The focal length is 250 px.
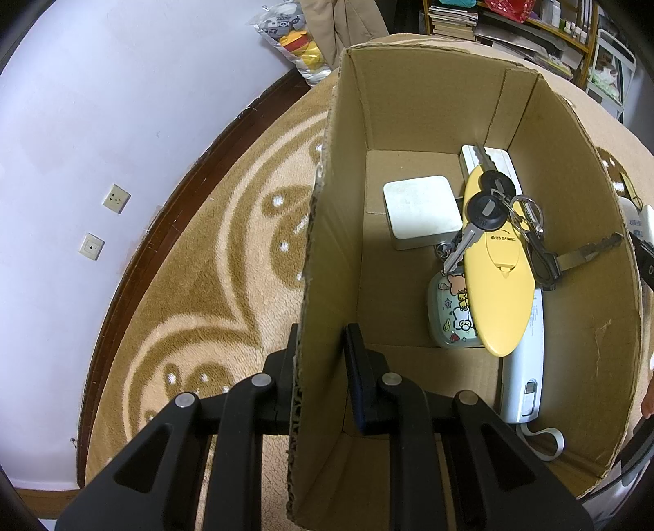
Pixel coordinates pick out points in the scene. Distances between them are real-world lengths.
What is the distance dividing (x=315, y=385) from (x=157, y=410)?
245 mm

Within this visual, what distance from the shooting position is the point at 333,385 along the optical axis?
106 mm

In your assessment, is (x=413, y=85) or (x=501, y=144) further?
(x=501, y=144)

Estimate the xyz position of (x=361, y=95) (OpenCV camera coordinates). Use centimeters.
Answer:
(2.7, -12.3, 15.0)

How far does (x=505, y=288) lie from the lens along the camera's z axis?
122 mm

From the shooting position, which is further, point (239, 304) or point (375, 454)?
point (239, 304)

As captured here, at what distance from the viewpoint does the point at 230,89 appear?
78.3 cm

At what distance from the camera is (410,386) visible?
0.236ft

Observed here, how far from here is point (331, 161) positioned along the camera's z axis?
9.0 centimetres

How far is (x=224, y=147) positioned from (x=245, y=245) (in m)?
0.91

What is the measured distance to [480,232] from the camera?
0.442 feet

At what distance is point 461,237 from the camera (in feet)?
0.49

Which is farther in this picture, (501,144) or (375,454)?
(501,144)

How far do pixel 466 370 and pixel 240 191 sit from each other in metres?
0.27

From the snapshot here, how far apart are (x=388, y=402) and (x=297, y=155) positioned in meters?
0.25

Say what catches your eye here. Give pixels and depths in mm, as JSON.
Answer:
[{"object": "yellow oval case", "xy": [496, 278], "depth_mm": 126}, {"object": "cartoon-printed tin", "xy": [449, 317], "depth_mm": 135}, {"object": "white square case", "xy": [420, 210], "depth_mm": 156}, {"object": "white remote", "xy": [525, 368], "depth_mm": 109}, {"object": "open cardboard box", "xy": [327, 229], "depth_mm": 90}]

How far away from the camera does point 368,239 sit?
18.4 cm

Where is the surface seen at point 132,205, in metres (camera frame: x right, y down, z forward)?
(-0.716, -0.229, 0.725)
